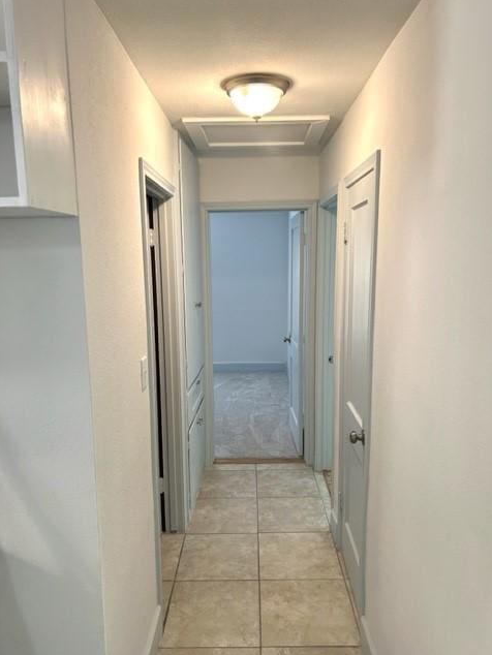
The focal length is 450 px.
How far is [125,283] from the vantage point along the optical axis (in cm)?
162

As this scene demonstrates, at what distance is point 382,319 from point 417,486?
24.6 inches

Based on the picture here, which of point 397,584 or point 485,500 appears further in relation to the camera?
point 397,584

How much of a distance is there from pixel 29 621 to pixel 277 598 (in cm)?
131

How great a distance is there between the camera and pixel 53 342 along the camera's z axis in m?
1.26

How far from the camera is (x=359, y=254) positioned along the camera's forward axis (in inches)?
84.1

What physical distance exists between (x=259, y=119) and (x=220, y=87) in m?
0.42

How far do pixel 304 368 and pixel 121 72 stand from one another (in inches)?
102

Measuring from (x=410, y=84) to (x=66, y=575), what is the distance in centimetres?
185

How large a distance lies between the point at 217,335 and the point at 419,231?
5.45 m

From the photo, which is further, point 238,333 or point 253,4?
point 238,333

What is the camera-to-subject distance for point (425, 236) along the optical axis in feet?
4.26

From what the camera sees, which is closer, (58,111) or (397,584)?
(58,111)

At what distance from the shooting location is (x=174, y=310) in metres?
2.65

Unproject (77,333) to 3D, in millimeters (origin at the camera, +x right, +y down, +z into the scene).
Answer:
(-471, 16, 1252)

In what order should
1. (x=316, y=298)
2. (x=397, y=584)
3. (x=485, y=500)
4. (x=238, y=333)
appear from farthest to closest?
(x=238, y=333)
(x=316, y=298)
(x=397, y=584)
(x=485, y=500)

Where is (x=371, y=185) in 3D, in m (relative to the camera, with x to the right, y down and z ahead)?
(0.52, -0.59, 1.86)

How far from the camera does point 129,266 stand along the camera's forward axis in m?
1.68

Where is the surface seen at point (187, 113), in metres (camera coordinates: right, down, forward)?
(-0.30, -1.11, 2.32)

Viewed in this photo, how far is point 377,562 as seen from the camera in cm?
179

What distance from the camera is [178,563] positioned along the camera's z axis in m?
2.57

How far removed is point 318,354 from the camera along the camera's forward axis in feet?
11.5

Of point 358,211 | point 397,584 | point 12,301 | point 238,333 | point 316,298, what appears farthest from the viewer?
point 238,333
